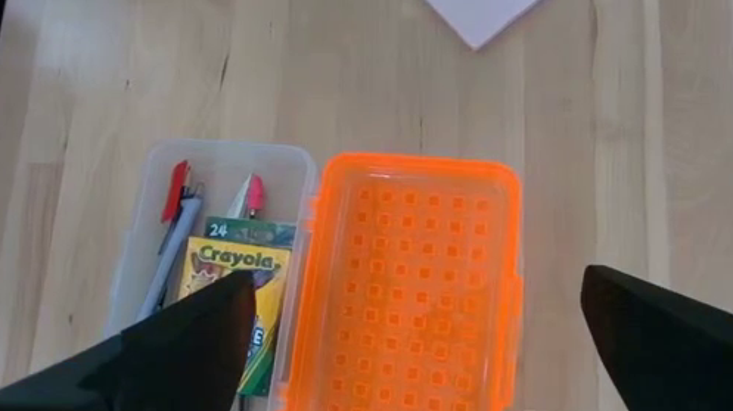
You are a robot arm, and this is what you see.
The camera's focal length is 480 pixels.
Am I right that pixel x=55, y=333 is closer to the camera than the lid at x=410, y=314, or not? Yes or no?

No

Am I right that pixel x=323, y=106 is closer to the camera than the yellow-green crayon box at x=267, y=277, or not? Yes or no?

No

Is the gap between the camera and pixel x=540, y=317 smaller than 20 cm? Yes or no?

No

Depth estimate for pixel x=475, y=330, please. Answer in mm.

The camera is 321 mm from pixel x=475, y=330.

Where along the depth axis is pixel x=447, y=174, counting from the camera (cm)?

33 cm.

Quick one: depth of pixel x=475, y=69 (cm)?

It's 36 cm away.

